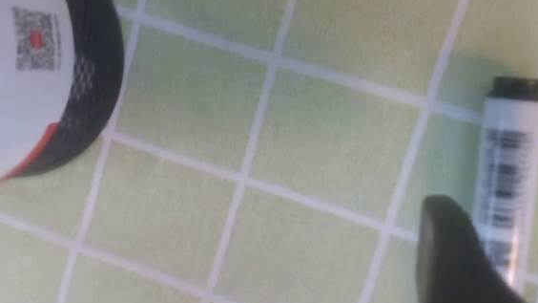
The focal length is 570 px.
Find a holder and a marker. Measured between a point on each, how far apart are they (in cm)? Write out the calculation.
Holder: pixel (48, 52), depth ≈ 14.9 cm
Marker: pixel (510, 177), depth ≈ 16.8 cm
Difference in the image plane ≈ 13.0 cm
Depth difference = 16.8 - 14.9 = 1.9 cm
Distance = √(difference in the image plane² + depth difference²) = √(13.0² + 1.9²) = 13.1 cm
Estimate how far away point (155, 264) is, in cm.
20.0
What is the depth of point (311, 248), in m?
0.19
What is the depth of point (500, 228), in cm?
16.9
